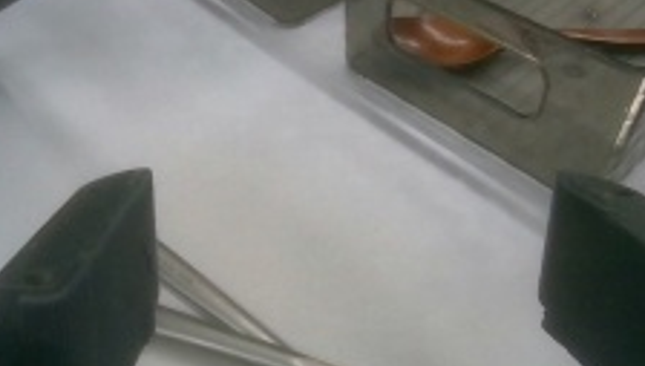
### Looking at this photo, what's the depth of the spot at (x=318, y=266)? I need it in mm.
260 mm.

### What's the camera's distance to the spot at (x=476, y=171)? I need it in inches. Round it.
11 in.

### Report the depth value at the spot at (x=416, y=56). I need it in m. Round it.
0.30 m.

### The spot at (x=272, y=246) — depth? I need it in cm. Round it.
27 cm.

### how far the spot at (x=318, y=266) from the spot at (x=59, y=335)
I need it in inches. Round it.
8 in.

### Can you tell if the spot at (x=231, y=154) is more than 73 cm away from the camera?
No.

